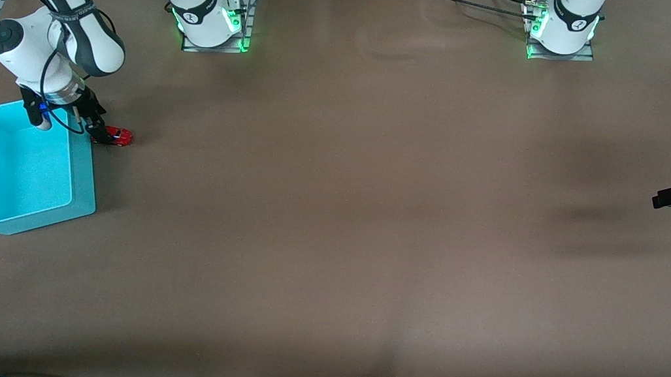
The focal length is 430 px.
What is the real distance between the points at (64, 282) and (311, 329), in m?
0.617
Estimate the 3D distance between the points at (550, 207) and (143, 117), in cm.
112.8
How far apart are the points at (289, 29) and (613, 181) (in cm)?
101.2
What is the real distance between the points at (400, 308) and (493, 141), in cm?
50.9
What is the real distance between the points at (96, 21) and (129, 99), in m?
0.400
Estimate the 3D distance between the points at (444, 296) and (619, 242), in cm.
46.2
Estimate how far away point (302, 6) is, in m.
1.302
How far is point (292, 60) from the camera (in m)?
1.241
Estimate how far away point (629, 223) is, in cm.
108.4
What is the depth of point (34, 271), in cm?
104.8
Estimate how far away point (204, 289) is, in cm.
102.9
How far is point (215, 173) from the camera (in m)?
1.128
